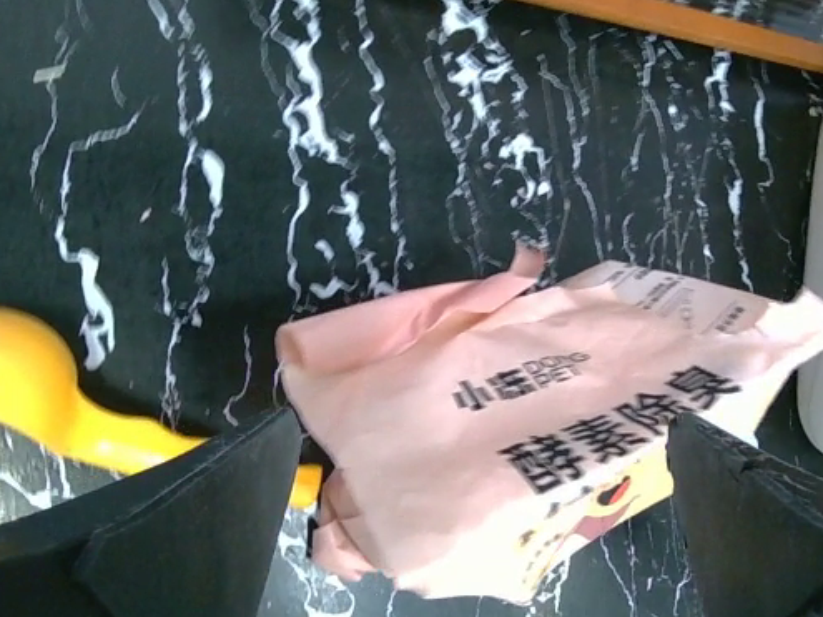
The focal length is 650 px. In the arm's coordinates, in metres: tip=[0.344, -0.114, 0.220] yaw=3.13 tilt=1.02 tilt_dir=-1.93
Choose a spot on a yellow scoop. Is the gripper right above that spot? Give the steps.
Yellow scoop: at (12, 366)
Spot straight below the gripper: (372, 405)
Error right in the image ≈ -0.110 m
Error up in the image ≈ 0.012 m
Image right, in the arm's axes = (cos(yaw), sin(yaw)) = (cos(3.13), sin(3.13)) = (-1.000, 0.012)
Image up, in the arm's axes = (-sin(yaw), cos(yaw)) = (-0.012, -1.000)
Move = error right × image right + error up × image up = -0.110 × (-1.000, 0.012) + 0.012 × (-0.012, -1.000) = (0.110, -0.013) m
Goal = tip + move = (0.344, -0.114) + (0.110, -0.013) = (0.454, -0.127) m
Distance to move = √(0.110² + (-0.013)²) = 0.111 m
Lined up (within 0.02 m)? 0.111 ≥ 0.02, so no
